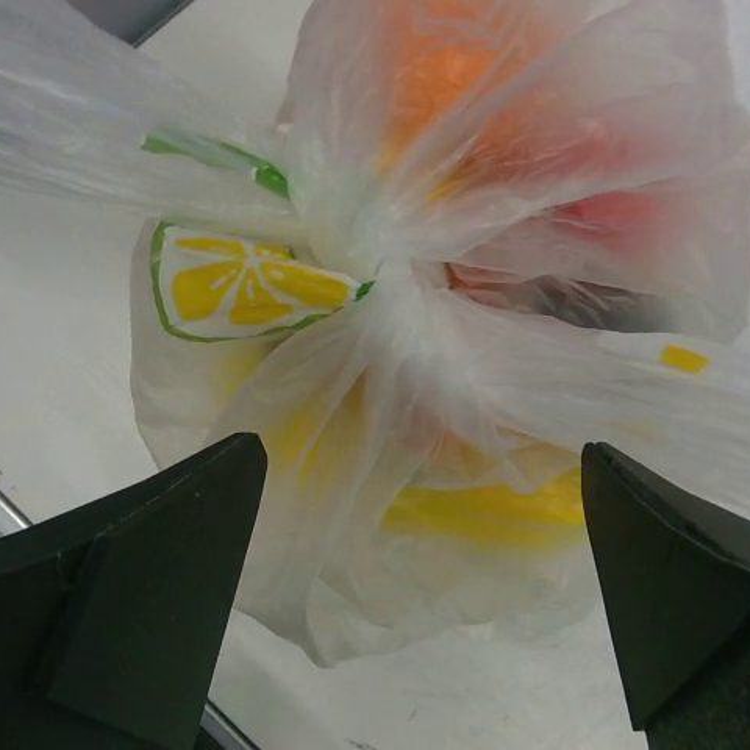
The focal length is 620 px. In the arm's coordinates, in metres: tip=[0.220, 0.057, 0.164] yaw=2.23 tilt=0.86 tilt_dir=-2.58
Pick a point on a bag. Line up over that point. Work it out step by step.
Bag: pixel (383, 285)
Spot straight below the gripper: (409, 433)
Gap right in the image ≈ -0.009 m
Gap up in the image ≈ 0.044 m
Image right, in the arm's axes = (cos(yaw), sin(yaw)) = (cos(2.23), sin(2.23)) = (-0.612, 0.790)
Image up, in the arm's axes = (-sin(yaw), cos(yaw)) = (-0.790, -0.612)
Move = gap right · image right + gap up · image up = -0.009 · (-0.612, 0.790) + 0.044 · (-0.790, -0.612) = (-0.029, -0.034) m
Target = tip + move = (0.220, 0.057) + (-0.029, -0.034) = (0.191, 0.023) m
Length of the move = √((-0.029)² + (-0.034)²) = 0.045 m
Lined up already (within 0.02 m)? 0.045 ≥ 0.02, so no
